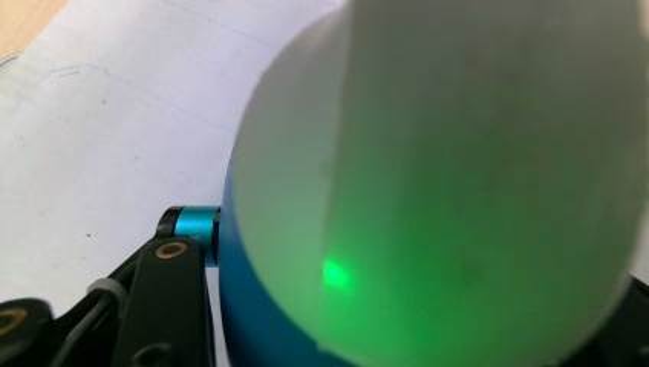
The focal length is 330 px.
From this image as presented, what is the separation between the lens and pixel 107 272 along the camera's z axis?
8.12 inches

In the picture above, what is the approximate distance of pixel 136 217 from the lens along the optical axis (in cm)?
21.5

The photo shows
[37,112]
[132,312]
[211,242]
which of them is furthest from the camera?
[37,112]

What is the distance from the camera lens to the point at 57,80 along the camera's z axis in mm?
239

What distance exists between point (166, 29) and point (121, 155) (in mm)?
102

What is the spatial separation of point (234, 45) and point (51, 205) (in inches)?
6.52

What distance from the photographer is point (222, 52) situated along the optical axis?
0.802 ft

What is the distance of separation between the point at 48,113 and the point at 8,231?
8.3 cm

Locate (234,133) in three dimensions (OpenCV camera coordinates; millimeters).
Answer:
(-62, -34, 229)

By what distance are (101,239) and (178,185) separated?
0.189 feet

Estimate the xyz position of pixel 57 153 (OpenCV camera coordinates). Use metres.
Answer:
(-0.183, -0.021, 0.225)

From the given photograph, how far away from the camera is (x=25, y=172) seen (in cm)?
22.2

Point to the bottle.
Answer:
(429, 199)

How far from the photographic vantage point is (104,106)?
0.768 ft

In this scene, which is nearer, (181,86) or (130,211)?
(130,211)

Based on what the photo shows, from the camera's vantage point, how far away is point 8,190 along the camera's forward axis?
219mm

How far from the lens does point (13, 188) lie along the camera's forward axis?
219 millimetres

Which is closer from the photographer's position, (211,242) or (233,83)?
(211,242)
